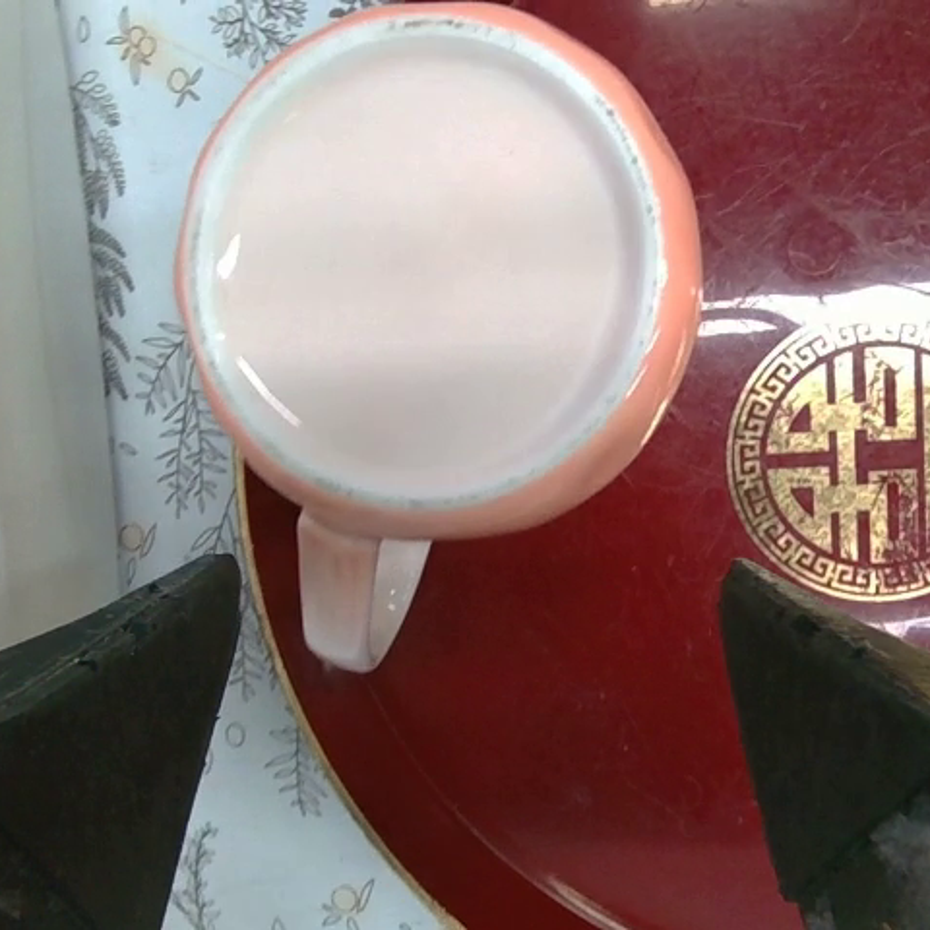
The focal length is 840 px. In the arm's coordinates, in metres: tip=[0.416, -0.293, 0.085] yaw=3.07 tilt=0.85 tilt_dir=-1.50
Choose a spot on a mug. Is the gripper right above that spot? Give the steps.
Mug: pixel (438, 252)
Going straight down, the gripper lands at: (518, 538)
Offset right in the image: about -0.001 m
Offset up in the image: about 0.052 m
Image right, in the arm's axes = (cos(yaw), sin(yaw)) = (cos(3.07), sin(3.07)) = (-0.997, 0.072)
Image up, in the arm's axes = (-sin(yaw), cos(yaw)) = (-0.072, -0.997)
Move = offset right * image right + offset up * image up = -0.001 * (-0.997, 0.072) + 0.052 * (-0.072, -0.997) = (-0.003, -0.052) m
Target = tip + move = (0.416, -0.293) + (-0.003, -0.052) = (0.413, -0.345) m
Length of the move = sqrt((-0.003)^2 + (-0.052)^2) = 0.052 m
Lined up (within 0.02 m)? 0.052 >= 0.02, so no
